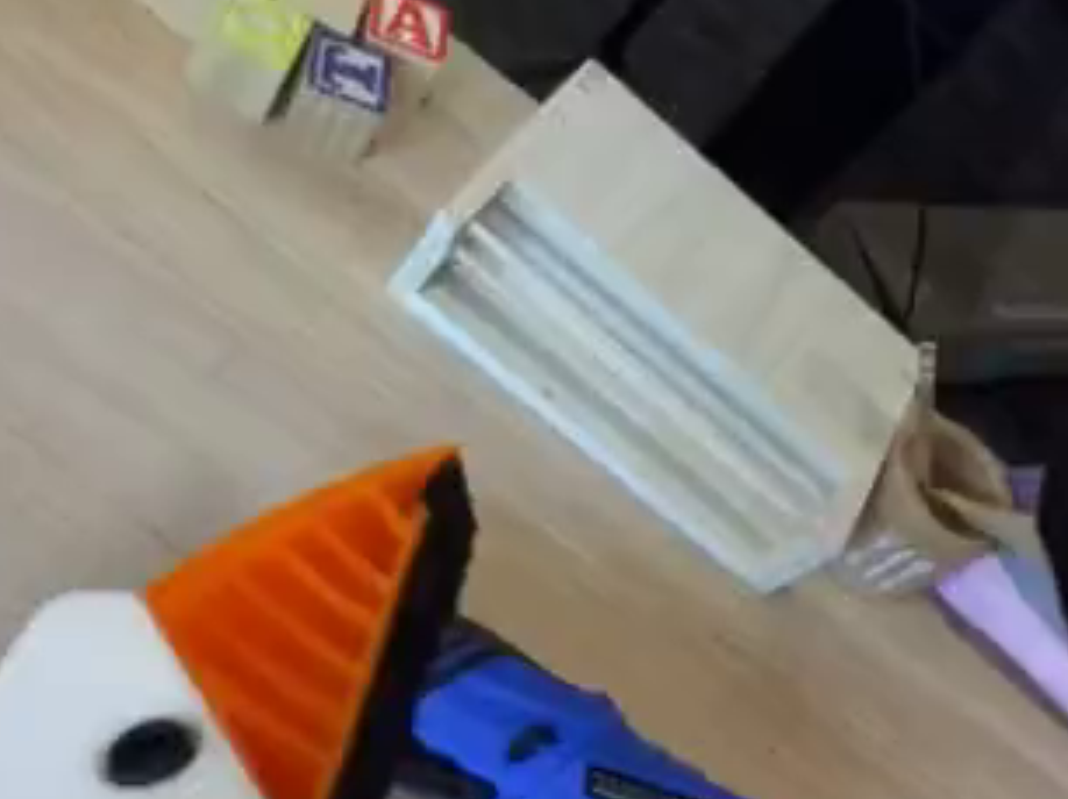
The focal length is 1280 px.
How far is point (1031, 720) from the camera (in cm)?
55.1
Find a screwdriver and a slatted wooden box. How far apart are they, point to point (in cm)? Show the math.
Screwdriver: pixel (570, 786), depth ≈ 37.2 cm
Slatted wooden box: pixel (654, 329), depth ≈ 47.2 cm
Difference across the image ≈ 14.0 cm
Depth difference = 47.2 − 37.2 = 10.0 cm
Distance = √(difference across the image² + depth difference²) = √(14.0² + 10.0²) = 17.2 cm
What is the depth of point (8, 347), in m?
0.388
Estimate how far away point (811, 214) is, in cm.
178.2
